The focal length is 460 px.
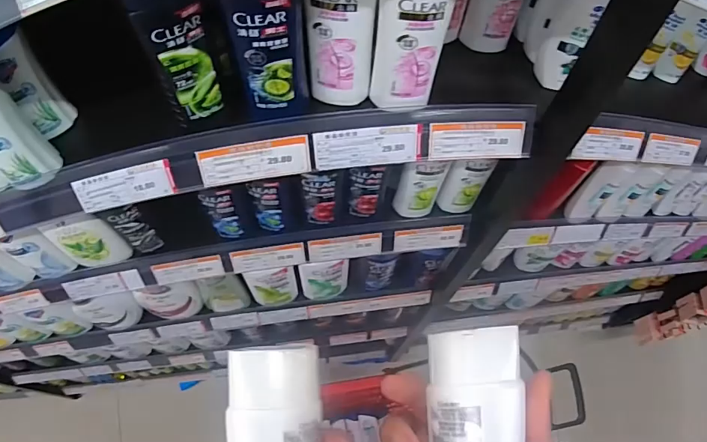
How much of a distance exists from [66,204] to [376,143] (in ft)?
0.949

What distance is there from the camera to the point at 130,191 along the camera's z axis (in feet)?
1.255

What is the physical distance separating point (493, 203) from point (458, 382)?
0.370m

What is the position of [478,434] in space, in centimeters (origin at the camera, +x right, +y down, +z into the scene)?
(6.0, 9.5, 19.1)

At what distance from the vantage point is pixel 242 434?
0.183 m

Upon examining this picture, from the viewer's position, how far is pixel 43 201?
14.39 inches

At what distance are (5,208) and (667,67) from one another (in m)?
0.754

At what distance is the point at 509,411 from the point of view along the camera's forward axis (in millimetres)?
195

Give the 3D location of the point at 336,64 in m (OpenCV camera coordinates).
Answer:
(-0.011, -0.129, 0.360)

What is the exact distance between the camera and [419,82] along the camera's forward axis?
1.212 ft

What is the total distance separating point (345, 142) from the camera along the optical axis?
15.62 inches

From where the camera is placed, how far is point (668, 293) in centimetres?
124.0

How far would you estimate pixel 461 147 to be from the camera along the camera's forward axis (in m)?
0.418

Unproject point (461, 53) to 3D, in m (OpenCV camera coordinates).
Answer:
(0.114, -0.180, 0.456)

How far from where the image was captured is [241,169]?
392 millimetres
